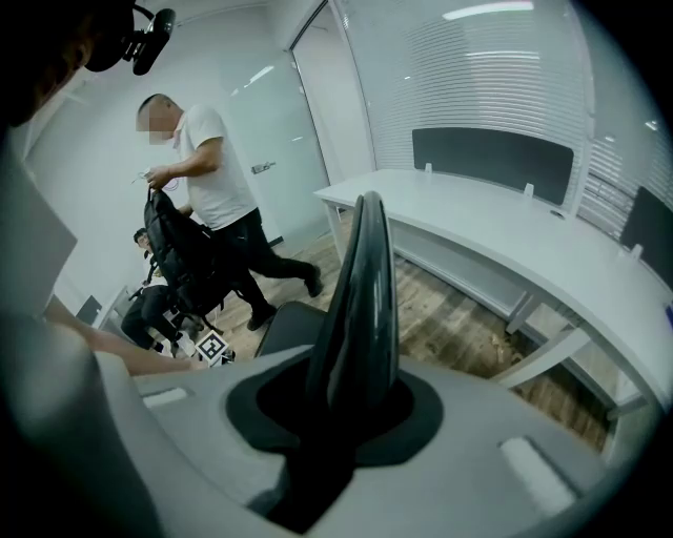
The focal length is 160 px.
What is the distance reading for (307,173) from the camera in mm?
1865

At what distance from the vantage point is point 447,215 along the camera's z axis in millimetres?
382

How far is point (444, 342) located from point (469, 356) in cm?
17.1

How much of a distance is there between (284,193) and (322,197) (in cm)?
131.3

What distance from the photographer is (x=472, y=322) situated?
807mm

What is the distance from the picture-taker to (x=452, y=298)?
973mm

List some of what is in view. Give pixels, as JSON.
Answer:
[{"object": "backrest", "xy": [362, 294]}]

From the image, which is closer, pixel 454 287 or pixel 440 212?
pixel 440 212

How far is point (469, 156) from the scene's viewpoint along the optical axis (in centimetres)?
52.3

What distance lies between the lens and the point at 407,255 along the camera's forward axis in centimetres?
134.1

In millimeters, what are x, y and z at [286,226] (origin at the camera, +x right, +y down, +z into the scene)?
(-718, -588, 2090)

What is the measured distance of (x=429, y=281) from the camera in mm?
1139

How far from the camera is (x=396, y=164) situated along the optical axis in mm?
932

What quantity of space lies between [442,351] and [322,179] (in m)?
2.163

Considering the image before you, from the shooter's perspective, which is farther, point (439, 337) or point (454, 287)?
point (454, 287)

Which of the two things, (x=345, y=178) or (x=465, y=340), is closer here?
(x=465, y=340)

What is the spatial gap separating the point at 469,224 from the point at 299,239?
200.3 centimetres

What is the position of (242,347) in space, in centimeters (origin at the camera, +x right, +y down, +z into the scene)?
(-74.6, 60.7, 105.1)
